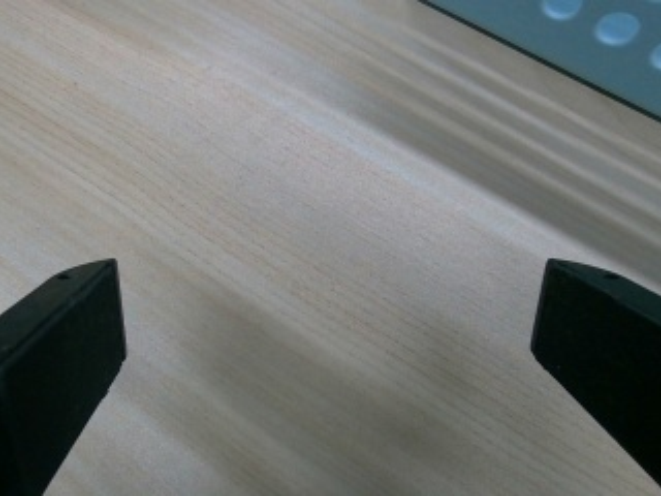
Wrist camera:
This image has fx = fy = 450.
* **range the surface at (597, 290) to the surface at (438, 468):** 6.4 cm
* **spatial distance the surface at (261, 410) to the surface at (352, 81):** 9.9 cm
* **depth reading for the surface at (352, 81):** 13.9 cm
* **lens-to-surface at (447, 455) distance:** 11.6 cm
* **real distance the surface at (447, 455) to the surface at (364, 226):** 6.3 cm
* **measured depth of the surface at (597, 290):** 7.8 cm
